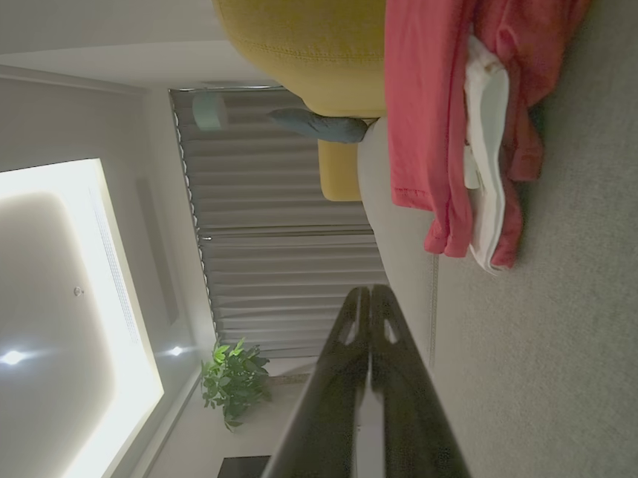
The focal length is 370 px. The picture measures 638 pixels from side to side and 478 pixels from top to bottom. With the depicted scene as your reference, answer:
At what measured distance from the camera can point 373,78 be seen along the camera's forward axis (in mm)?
570

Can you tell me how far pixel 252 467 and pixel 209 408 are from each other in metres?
1.054

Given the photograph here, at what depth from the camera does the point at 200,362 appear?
4552mm

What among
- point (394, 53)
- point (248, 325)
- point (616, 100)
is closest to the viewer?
point (616, 100)

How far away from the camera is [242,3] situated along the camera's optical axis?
20.00 inches

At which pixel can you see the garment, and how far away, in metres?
[440, 97], 0.184 metres

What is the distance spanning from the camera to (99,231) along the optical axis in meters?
3.223

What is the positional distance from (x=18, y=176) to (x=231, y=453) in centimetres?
257.2

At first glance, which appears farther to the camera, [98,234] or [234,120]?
[234,120]

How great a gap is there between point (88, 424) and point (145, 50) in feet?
8.996

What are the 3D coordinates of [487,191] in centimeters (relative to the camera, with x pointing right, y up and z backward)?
(9.3, 2.7, -19.4)

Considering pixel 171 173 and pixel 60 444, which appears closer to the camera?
pixel 60 444

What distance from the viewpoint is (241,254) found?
4137 mm

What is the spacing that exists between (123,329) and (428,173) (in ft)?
12.540

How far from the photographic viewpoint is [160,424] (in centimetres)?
354.9

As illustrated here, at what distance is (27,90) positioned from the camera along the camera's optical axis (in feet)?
8.143

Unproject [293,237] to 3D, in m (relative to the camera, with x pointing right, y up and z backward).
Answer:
(-0.262, 0.016, -4.017)

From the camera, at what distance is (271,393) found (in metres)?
3.838
